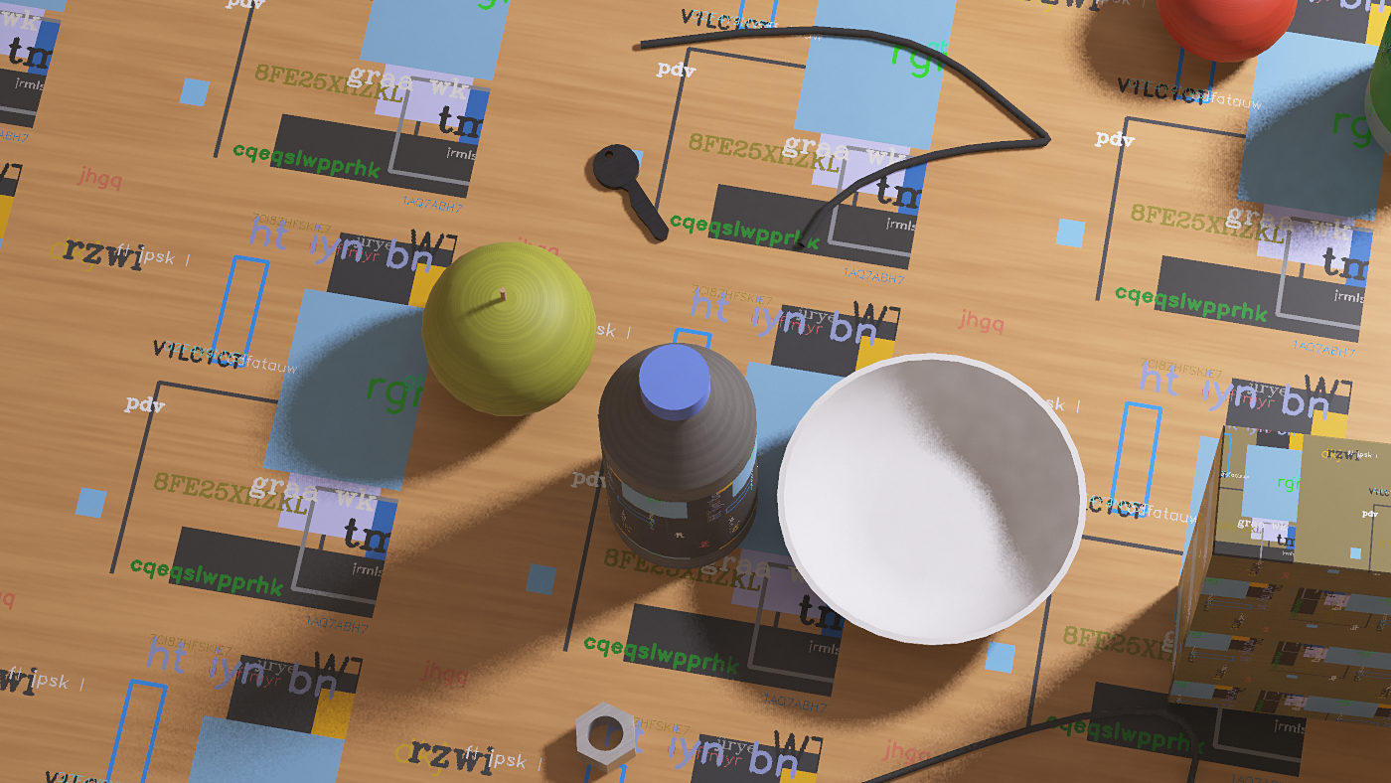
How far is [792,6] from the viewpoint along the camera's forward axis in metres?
1.96

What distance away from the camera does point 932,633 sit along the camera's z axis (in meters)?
1.82

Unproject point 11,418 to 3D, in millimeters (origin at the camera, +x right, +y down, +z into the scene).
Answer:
(-318, 13, 1888)

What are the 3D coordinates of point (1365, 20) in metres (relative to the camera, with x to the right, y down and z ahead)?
(0.321, -0.178, 1.946)

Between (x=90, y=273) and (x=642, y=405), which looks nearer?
(x=642, y=405)

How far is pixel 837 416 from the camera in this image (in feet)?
6.08

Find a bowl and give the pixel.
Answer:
[932,499]

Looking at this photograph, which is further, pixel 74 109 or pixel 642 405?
pixel 74 109

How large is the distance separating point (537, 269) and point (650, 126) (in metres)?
0.13

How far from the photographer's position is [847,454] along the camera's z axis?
1860mm

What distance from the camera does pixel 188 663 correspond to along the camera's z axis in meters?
1.84

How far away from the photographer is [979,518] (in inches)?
73.07

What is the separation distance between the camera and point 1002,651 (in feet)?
6.03

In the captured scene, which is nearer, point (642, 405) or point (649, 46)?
point (642, 405)

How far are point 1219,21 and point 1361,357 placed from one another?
169 millimetres

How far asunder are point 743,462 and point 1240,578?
23.4cm

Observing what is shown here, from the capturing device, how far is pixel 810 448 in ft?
6.06

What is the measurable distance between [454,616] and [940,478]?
9.09 inches
